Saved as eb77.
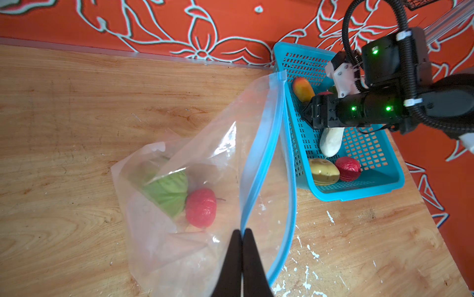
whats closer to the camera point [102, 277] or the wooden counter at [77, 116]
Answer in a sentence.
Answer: Between the wooden counter at [77, 116] and point [102, 277], the nearer to the camera turns out to be point [102, 277].
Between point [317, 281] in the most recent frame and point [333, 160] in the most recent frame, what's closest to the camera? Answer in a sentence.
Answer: Of the two, point [317, 281] in the most recent frame and point [333, 160] in the most recent frame, the one nearest the camera is point [317, 281] in the most recent frame.
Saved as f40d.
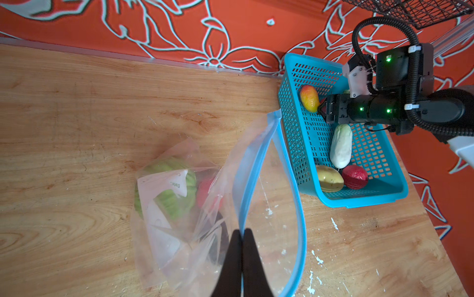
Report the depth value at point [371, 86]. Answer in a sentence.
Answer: The range from the camera to point [371, 86] is 0.366m.
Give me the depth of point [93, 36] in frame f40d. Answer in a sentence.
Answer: The scene depth at point [93, 36] in frame f40d is 0.373m.
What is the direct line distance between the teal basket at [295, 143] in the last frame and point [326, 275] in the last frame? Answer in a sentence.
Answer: The direct distance between the teal basket at [295, 143] in the last frame and point [326, 275] in the last frame works out to 0.273m.
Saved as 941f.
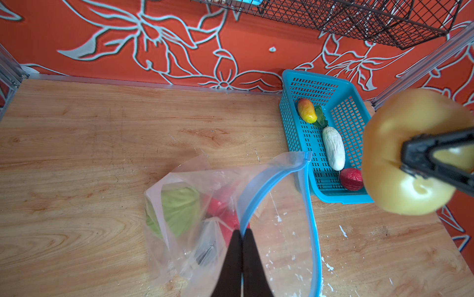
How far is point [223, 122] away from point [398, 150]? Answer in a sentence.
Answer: A string stretched from point [223, 122] to point [398, 150] would measure 0.397m.
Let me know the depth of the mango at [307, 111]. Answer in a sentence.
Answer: The mango at [307, 111] sits 0.528m from the camera.
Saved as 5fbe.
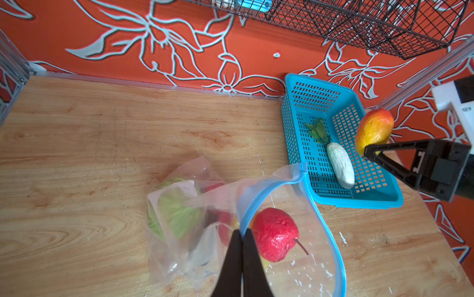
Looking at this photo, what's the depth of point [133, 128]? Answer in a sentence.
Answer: Point [133, 128] appears at a camera distance of 0.402m.
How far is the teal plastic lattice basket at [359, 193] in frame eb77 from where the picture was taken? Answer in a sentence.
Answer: Seen from the camera, the teal plastic lattice basket at [359, 193] in frame eb77 lies at a depth of 0.319m.
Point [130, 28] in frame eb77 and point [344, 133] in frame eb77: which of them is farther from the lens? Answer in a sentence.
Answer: Of point [130, 28] in frame eb77 and point [344, 133] in frame eb77, the one with the larger depth is point [344, 133] in frame eb77.
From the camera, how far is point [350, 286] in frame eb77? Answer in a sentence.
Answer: Point [350, 286] in frame eb77 lies at roughly 0.355m from the camera.
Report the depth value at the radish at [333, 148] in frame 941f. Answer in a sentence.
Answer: The distance between the lens and the radish at [333, 148] in frame 941f is 0.486m.
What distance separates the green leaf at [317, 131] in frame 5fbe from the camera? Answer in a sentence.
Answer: The camera sees the green leaf at [317, 131] in frame 5fbe at a depth of 0.539m.
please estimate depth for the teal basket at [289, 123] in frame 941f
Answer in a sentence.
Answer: Measured from the camera, the teal basket at [289, 123] in frame 941f is 0.471m away.
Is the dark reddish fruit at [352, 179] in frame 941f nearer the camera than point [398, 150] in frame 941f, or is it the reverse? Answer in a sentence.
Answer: In the comparison between the dark reddish fruit at [352, 179] in frame 941f and point [398, 150] in frame 941f, the closer to the camera is point [398, 150] in frame 941f.
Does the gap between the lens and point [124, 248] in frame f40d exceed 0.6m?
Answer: no
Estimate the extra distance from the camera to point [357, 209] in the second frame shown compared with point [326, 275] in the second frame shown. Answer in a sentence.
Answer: The additional distance from the camera to point [357, 209] in the second frame shown, beyond point [326, 275] in the second frame shown, is 0.089m.
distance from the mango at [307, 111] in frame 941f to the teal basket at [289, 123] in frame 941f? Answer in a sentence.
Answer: distance from the mango at [307, 111] in frame 941f to the teal basket at [289, 123] in frame 941f is roughly 0.101m
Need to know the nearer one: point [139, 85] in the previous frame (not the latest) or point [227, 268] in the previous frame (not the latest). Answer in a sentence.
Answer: Weighing point [139, 85] in the previous frame (not the latest) against point [227, 268] in the previous frame (not the latest) for camera distance, the nearer is point [227, 268] in the previous frame (not the latest).
